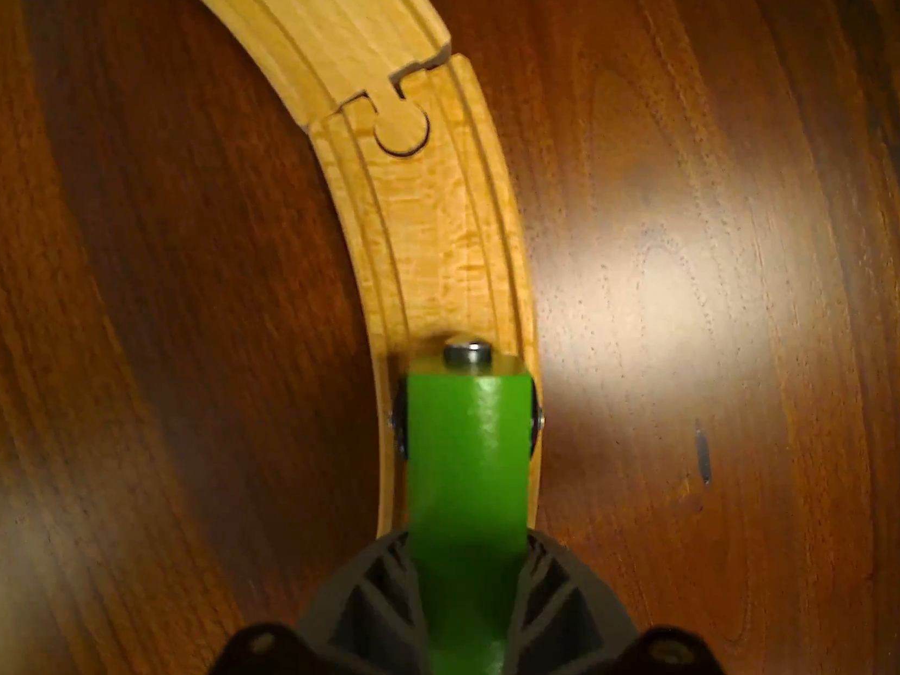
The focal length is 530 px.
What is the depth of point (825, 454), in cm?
14.4
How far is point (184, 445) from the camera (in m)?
0.141
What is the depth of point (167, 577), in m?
0.149
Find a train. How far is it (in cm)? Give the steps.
Position in the image: (469, 464)
Opposite edges: (409, 537), (527, 535)
Apparent size = √((527 − 409)² + (537 − 535)²) = 118 px
Physical size ≈ 2.3 cm
Depth = focal length × physical size ÷ apparent size = 530 × 2.3 ÷ 118 = 10.3 cm
